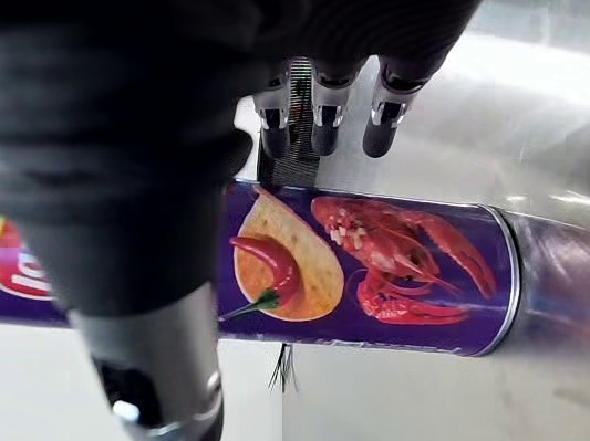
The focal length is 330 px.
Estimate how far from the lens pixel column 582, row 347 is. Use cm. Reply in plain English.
Pixel column 582, row 347 appears at a camera distance of 13.6cm.
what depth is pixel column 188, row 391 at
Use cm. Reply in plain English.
The distance from the camera to pixel column 188, row 391 is 7.3cm.
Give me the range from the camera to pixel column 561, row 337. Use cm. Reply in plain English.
Judging by eye, pixel column 561, row 337 is 14.5cm from the camera.
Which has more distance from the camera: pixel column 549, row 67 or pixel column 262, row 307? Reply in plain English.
Between pixel column 262, row 307 and pixel column 549, row 67, the one lying at greater depth is pixel column 549, row 67.
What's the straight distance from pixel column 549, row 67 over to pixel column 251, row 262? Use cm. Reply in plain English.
The actual distance between pixel column 549, row 67 and pixel column 251, row 262 is close to 17.1cm.
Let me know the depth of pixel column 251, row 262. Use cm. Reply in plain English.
Relative to the camera, pixel column 251, row 262 sits at a depth of 12.3cm.
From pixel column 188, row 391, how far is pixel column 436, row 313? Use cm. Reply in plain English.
Measured point to point, pixel column 188, row 391 and pixel column 436, row 313 are 10.4cm apart.
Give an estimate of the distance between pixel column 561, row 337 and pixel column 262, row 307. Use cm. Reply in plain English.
As the crow flies, pixel column 561, row 337 to pixel column 262, row 307 is 12.5cm.
